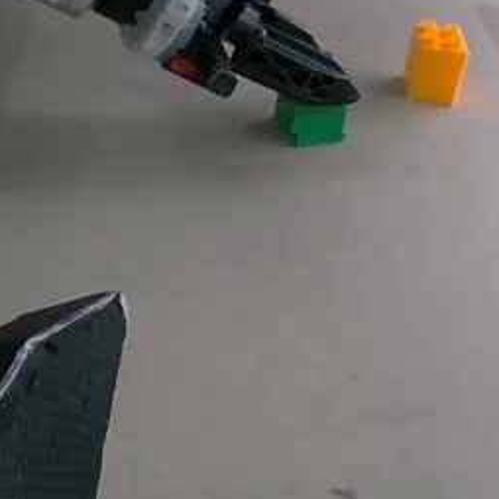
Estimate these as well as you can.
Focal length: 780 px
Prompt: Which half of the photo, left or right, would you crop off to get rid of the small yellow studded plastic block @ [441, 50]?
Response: right

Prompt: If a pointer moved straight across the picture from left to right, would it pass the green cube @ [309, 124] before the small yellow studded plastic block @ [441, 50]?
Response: yes

